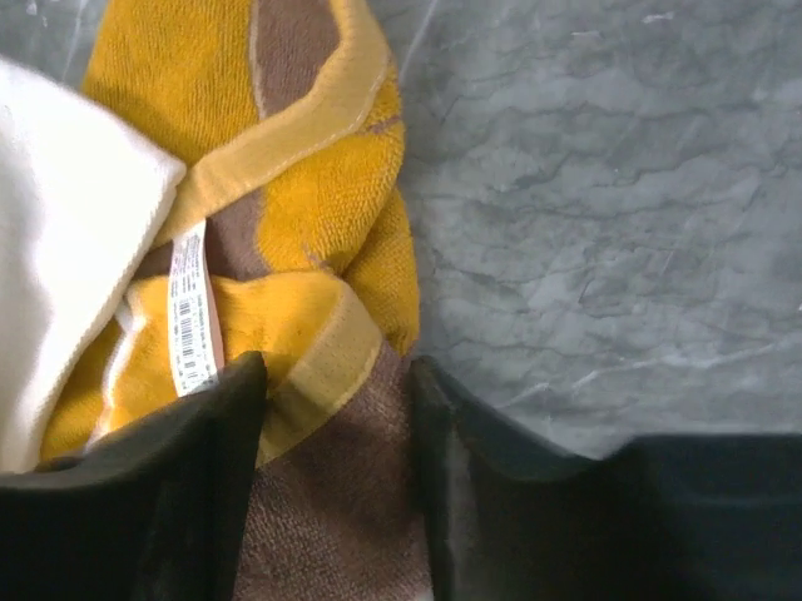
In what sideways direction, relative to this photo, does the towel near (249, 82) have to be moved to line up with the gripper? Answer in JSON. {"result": "right"}
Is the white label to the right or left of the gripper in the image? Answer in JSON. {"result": "left"}
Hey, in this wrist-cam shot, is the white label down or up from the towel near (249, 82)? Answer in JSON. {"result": "down"}
